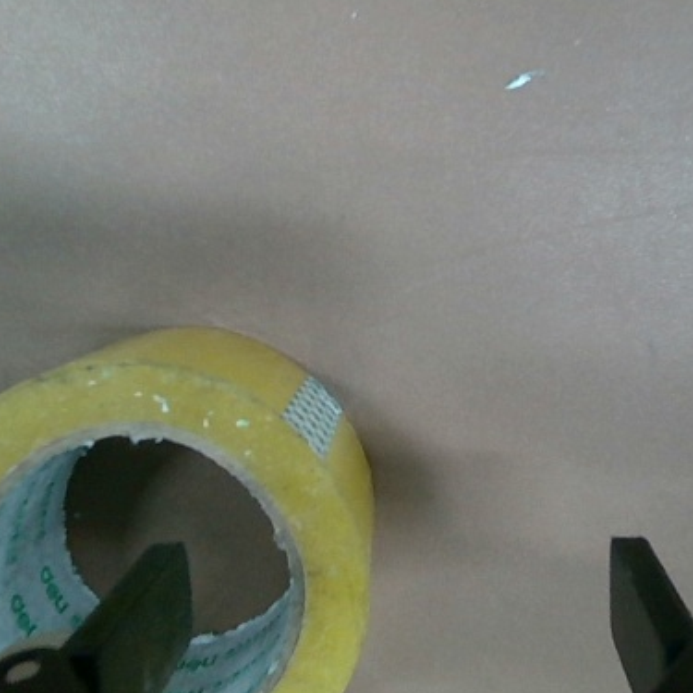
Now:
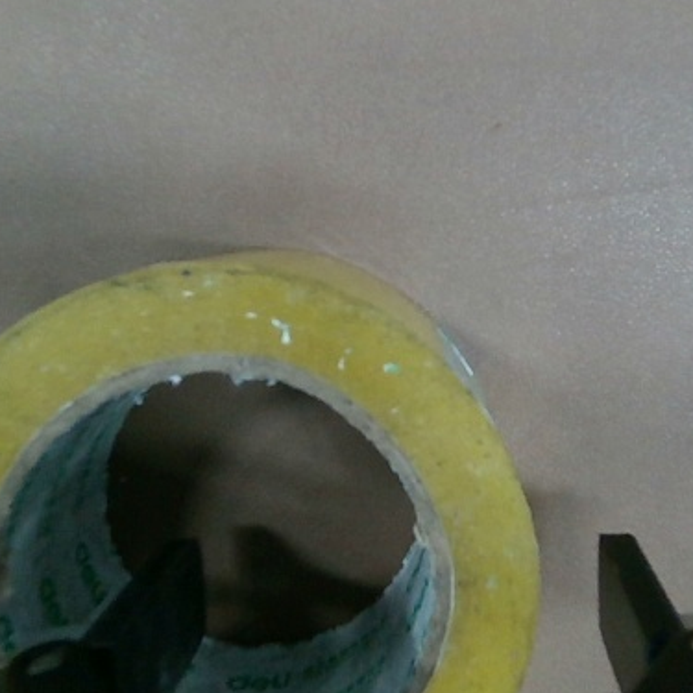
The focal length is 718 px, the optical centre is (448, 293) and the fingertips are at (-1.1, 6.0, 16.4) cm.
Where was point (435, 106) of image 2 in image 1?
[292, 206]
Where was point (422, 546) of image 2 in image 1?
[282, 548]
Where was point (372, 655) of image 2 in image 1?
[272, 634]
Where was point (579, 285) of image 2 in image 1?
[421, 334]
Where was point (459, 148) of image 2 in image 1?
[314, 237]
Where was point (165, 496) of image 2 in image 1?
[112, 523]
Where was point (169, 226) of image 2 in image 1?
[95, 316]
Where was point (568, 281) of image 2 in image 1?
[411, 332]
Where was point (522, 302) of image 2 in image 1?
[377, 351]
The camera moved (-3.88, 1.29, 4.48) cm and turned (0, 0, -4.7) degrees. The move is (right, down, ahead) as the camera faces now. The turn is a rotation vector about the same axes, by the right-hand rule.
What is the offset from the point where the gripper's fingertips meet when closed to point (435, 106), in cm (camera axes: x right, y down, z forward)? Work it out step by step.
Same point in image 1: (292, 206)
Lens distortion: small
Without the rotation = (292, 206) rotated by (0, 0, 4.7) degrees = (300, 194)
Disparity in x = 300 - 435 = -135 px
Pixels from centre = 300 - 448 = -148 px
Depth = (focal length · move right - pixels from centre · move ahead) / disparity = (718 · (-3.88) - (-148) · 4.48) / (-135) = (-2785.84 - (-663.04)) / (-135) = -2122.8 / (-135) = 15.7 cm
Right of the camera = (x - centre x) · depth / focal length = (435 - 448) · 15.7 / 718 = -0.3 cm
Down from the camera = (y - centre y) · depth / focal length = (106 - 293) · 15.7 / 718 = -4.1 cm
Offset = (right, down, depth) - fingertips = (-0.3, -4.1, 15.7) - (-1.1, 6.0, 16.4) = (0.8, -10.1, -0.7) cm
Would the fingertips close on that exact spot? no
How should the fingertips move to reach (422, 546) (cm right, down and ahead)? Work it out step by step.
Same point in image 1: (282, 548)
Lens distortion: small
Without the rotation = (282, 548) rotated by (0, 0, 4.7) degrees = (262, 534)
Disparity in x = 262 - 422 = -160 px
Pixels from centre = 262 - 448 = -186 px
Depth = (focal length · move right - pixels from centre · move ahead) / disparity = (718 · (-3.88) - (-186) · 4.48) / (-160) = (-2785.84 - (-833.28)) / (-160) = -1952.56 / (-160) = 12.2 cm
Right of the camera = (x - centre x) · depth / focal length = (422 - 448) · 12.2 / 718 = -0.4 cm
Down from the camera = (y - centre y) · depth / focal length = (546 - 293) · 12.2 / 718 = 4.3 cm
Offset = (right, down, depth) - fingertips = (-0.4, 4.3, 12.2) - (-1.1, 6.0, 16.4) = (0.7, -1.7, -4.2) cm
Would the fingertips close on that exact spot? no
